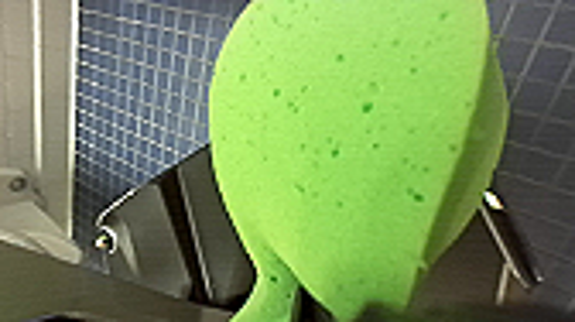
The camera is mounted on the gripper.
Q1. What's the camera depth reading for the dark blue floor tiles at pixel x=145, y=111? Report lengths in m. No need to be exact. Return JSON.
A1. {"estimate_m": 0.89}

Q2. What's the camera depth reading for point x=131, y=162? Report lengths in m. No need to be exact. Return JSON.
A2. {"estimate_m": 0.97}

Q3. What's the camera depth reading for point x=138, y=155? Report lengths in m. No need to be exact. Return JSON.
A3. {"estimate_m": 0.94}

Q4. What's the camera depth reading for point x=66, y=231? Report lengths in m. No need to be exact. Return JSON.
A4. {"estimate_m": 1.18}

Q5. What's the camera depth reading for point x=131, y=152? Report lengths in m. No need to be exact. Return JSON.
A5. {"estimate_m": 0.96}

Q6. What's the camera depth reading for point x=128, y=94? Report lengths in m. No need to be exact. Return JSON.
A6. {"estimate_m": 0.92}

